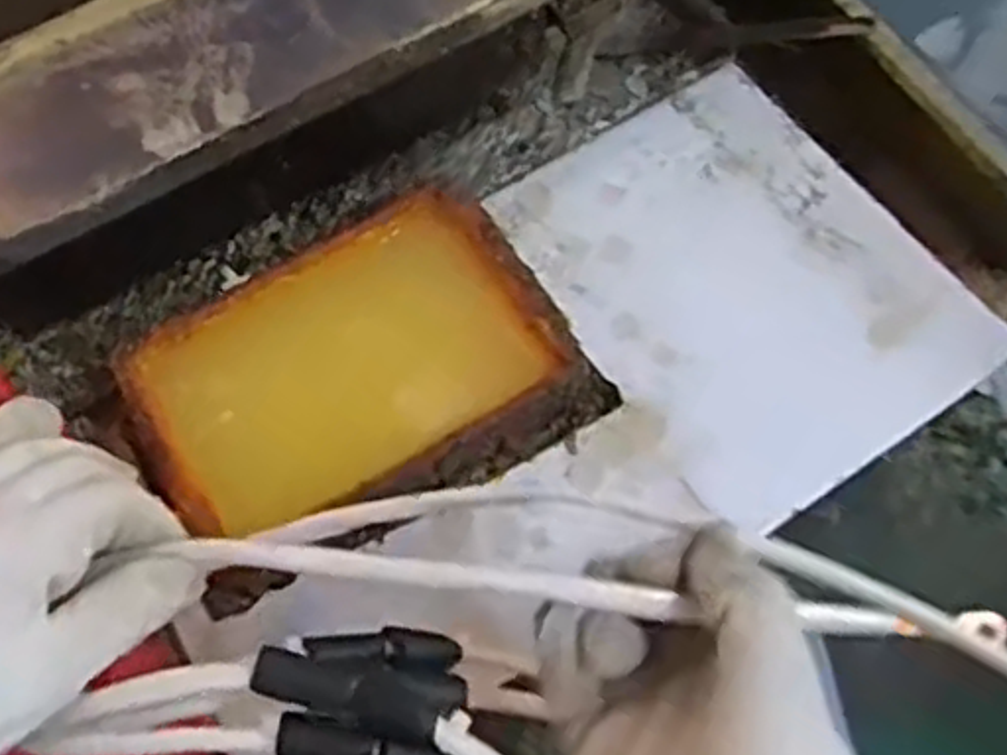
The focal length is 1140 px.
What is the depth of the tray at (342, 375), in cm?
57.8
